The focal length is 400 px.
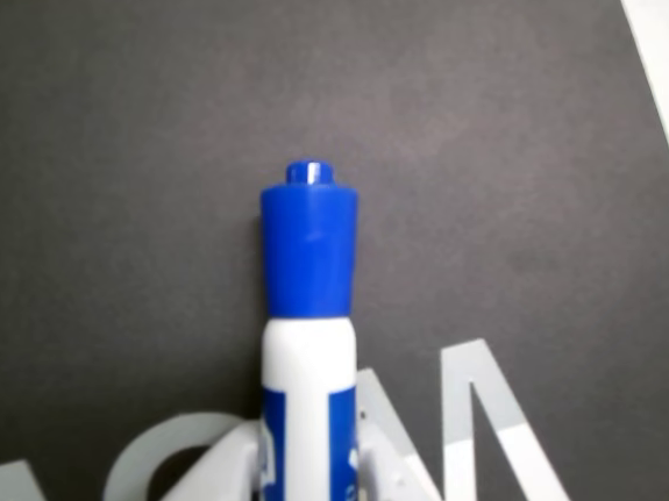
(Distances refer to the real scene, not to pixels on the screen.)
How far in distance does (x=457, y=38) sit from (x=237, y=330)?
0.078m

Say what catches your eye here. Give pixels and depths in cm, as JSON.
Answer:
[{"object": "marker", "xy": [308, 349], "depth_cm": 6.6}, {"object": "mat", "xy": [132, 141], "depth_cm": 8.2}]

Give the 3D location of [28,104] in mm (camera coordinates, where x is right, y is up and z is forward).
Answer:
(-62, 30, 81)

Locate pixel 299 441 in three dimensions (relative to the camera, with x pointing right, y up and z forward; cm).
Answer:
(-0.6, -3.1, 6.5)

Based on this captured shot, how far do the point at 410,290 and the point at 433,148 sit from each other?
0.031 m

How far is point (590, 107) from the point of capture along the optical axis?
0.090 meters

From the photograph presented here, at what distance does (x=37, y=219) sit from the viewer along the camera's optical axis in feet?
0.262

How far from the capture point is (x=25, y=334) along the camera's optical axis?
0.259 feet

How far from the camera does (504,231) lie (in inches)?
3.43

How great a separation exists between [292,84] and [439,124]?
32mm

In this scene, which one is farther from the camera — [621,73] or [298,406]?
[621,73]

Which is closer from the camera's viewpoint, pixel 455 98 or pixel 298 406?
pixel 298 406

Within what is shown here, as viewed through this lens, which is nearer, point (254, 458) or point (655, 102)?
point (254, 458)

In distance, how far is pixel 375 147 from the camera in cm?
8.6

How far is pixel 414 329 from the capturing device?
85 millimetres

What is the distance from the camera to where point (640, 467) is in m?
0.087

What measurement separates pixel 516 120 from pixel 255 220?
60mm

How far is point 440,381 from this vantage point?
0.085 metres
